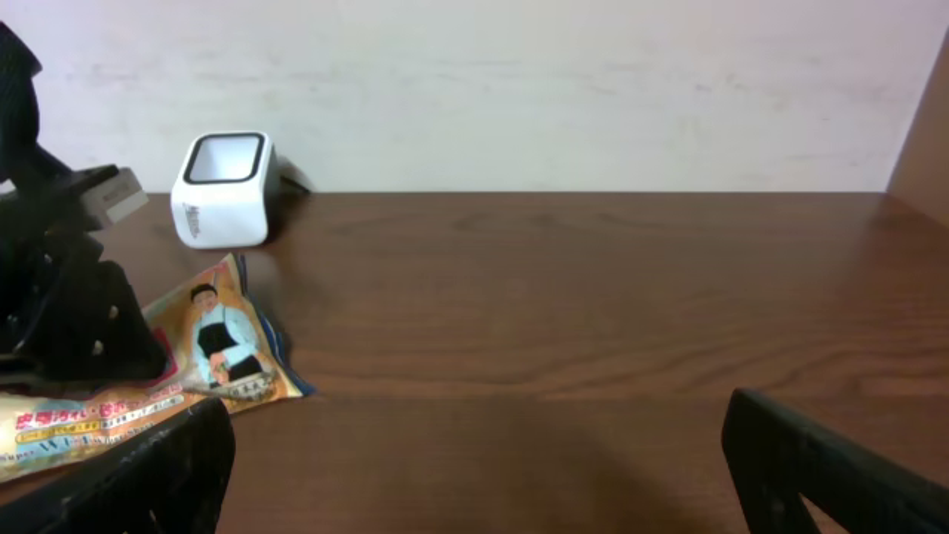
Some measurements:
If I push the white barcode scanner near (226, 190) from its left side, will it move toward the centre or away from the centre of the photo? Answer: toward the centre
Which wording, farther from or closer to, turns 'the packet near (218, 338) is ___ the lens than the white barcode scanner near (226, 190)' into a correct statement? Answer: closer to
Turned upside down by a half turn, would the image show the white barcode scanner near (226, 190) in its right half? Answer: yes
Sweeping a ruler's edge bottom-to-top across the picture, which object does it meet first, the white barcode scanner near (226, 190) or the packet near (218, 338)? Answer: the packet
